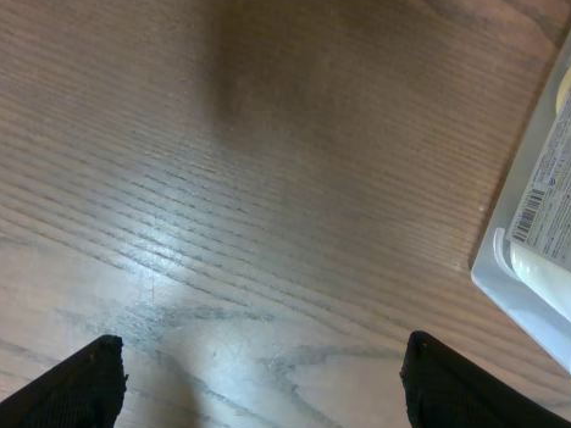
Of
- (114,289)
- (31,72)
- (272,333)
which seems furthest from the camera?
(272,333)

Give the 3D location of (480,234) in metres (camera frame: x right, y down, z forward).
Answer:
(0.113, 0.012, 0.240)

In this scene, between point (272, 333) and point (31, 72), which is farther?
point (272, 333)

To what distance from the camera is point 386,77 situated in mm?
208

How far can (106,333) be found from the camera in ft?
0.741

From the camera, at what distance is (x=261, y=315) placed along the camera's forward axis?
23.6cm

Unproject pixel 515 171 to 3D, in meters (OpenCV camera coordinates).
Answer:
(0.125, -0.023, 0.227)

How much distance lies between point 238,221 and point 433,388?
5.88 inches

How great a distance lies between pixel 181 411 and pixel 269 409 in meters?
0.056

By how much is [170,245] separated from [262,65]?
0.107 m

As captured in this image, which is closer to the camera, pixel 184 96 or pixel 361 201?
pixel 184 96

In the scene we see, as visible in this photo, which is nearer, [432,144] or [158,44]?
[158,44]

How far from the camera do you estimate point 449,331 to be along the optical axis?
10.05 inches

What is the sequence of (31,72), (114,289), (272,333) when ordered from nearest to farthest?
(31,72) → (114,289) → (272,333)

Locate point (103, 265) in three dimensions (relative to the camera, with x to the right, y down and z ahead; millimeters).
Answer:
(-102, 29, 215)

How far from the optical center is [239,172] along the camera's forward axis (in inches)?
8.32

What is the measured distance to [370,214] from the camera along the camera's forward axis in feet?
0.745

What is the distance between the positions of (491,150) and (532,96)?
0.113 feet

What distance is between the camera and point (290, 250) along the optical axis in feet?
0.745

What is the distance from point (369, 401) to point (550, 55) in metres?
0.227

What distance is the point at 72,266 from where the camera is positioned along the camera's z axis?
8.37 inches

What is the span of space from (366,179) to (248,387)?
147 millimetres

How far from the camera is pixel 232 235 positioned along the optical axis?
220 mm
